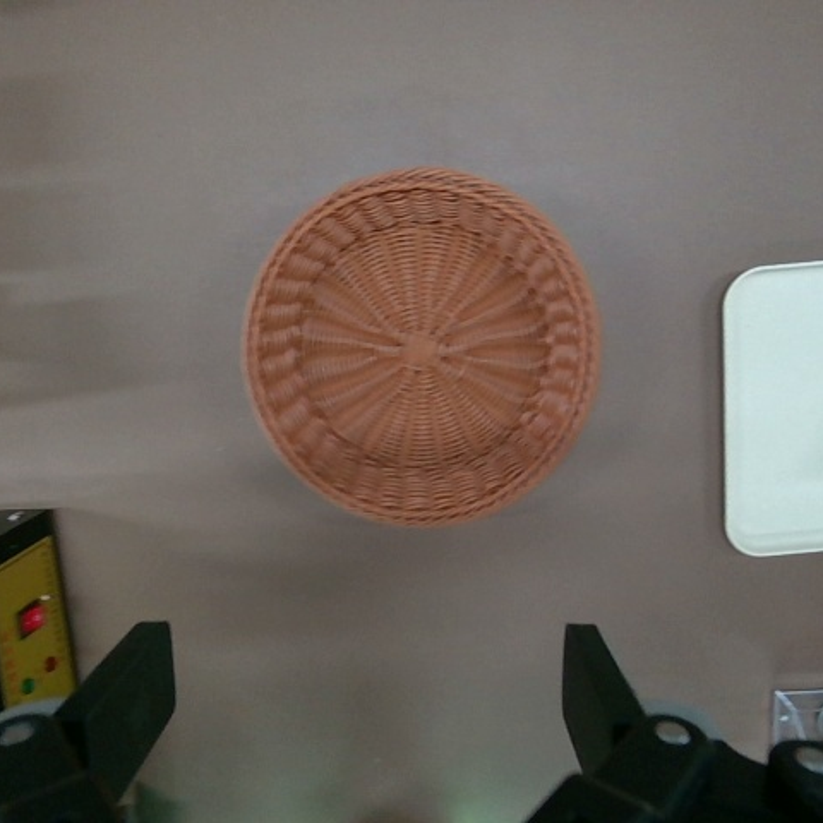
Operator: Give me the in-plane correction for aiming the gripper at the basket at column 422, row 343.
A. right by 1.4 cm and up by 4.9 cm B. right by 1.4 cm and down by 4.9 cm
Robot: A
Operator: Where along the depth axis is the basket at column 422, row 343, counting from the camera?
A. 58.2 cm B. 86.8 cm C. 39.1 cm D. 129.3 cm
Robot: A
